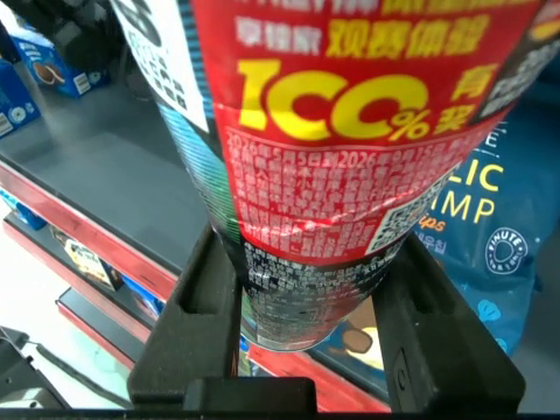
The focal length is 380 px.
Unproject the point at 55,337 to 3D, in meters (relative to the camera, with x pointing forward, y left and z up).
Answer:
(1.373, 0.818, -0.466)

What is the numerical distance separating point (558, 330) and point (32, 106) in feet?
2.450

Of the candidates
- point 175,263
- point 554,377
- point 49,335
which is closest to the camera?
point 554,377

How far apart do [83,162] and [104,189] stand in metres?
0.072

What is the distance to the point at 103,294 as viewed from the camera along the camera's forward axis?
2.790ft

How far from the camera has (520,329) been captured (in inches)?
10.44

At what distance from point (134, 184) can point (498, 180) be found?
16.55 inches

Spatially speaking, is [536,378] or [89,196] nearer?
[536,378]

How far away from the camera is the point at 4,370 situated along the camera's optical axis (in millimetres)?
466

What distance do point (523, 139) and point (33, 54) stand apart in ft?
2.297

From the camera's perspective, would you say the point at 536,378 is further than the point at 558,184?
Yes

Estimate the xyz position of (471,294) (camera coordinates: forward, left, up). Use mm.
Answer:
(267, -135, -60)

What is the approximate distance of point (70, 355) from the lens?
1.337 m

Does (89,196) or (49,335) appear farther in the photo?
(49,335)

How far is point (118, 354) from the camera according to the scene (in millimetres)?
1243

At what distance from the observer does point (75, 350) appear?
4.416 feet

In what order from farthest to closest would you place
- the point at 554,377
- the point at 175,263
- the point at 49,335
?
1. the point at 49,335
2. the point at 175,263
3. the point at 554,377

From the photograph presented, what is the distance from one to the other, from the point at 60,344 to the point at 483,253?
4.959ft

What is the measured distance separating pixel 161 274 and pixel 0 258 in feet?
4.892

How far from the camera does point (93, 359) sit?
52.08 inches

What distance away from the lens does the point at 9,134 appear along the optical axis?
23.04 inches

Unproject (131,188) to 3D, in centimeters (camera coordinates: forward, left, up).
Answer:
(49.9, 19.6, 2.8)

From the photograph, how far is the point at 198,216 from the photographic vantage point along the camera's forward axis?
0.464 metres
